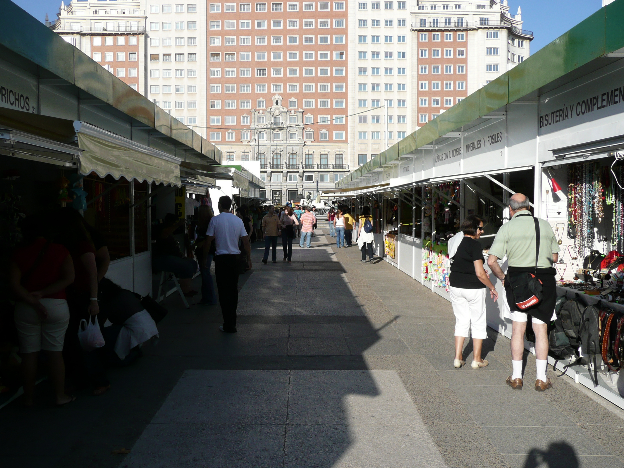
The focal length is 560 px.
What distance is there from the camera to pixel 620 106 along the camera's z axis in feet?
17.0

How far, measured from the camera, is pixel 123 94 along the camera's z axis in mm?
8180

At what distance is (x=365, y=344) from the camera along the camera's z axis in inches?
274

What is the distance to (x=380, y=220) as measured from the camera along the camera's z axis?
19.1m

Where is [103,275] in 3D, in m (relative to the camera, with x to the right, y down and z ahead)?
(-2.05, 0.41, 5.47)

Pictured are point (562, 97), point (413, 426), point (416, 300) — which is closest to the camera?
point (413, 426)

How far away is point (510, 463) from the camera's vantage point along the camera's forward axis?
12.4ft

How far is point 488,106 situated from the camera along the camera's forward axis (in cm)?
765

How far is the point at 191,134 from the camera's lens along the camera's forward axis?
13.4 m

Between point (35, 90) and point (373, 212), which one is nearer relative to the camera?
point (35, 90)

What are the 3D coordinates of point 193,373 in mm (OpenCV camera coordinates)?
(-1199, 1411, 5654)

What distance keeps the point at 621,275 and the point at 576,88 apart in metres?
2.00

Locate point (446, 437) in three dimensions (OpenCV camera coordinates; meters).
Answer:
(0.99, 1.50, 4.18)

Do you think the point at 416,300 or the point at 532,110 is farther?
the point at 416,300

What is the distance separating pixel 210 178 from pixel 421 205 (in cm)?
458

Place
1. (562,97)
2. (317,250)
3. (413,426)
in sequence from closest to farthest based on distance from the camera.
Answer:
(413,426) < (562,97) < (317,250)

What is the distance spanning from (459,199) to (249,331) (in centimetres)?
536

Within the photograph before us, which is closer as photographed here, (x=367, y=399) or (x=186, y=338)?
(x=367, y=399)

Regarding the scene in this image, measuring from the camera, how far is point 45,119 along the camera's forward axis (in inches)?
181

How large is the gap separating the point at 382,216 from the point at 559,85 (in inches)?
544

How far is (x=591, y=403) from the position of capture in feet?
16.3

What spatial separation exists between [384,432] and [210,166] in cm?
704

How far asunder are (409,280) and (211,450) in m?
9.69
